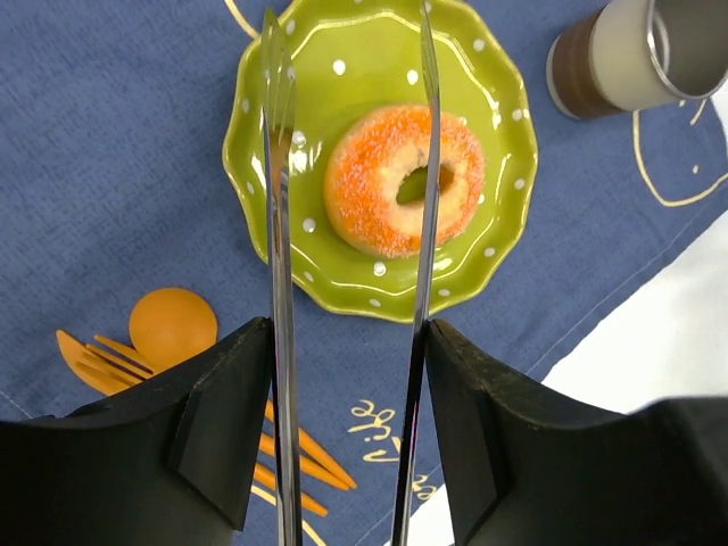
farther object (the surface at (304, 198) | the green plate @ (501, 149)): the green plate @ (501, 149)
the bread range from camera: 0.25 m
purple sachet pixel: not in frame
